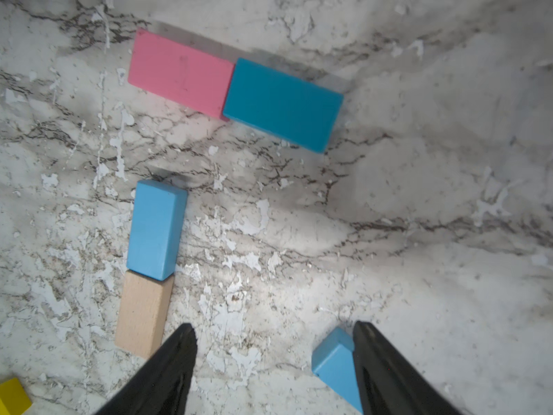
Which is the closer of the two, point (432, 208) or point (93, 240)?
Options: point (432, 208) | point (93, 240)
point (432, 208)

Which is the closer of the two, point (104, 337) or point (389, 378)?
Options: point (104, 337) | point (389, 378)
point (389, 378)

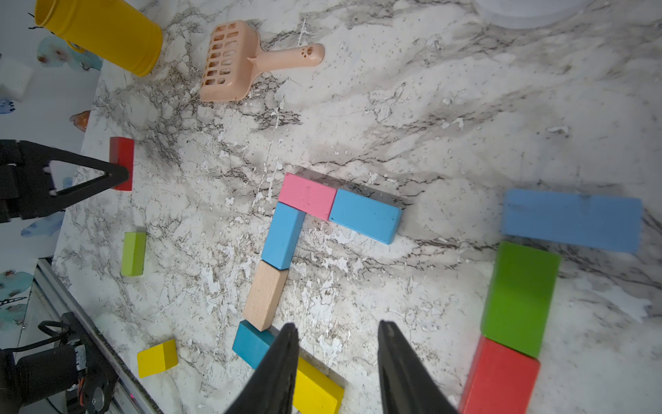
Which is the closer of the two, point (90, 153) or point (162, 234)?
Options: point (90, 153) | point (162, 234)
point (162, 234)

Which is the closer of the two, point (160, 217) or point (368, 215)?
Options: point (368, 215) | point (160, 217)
point (368, 215)

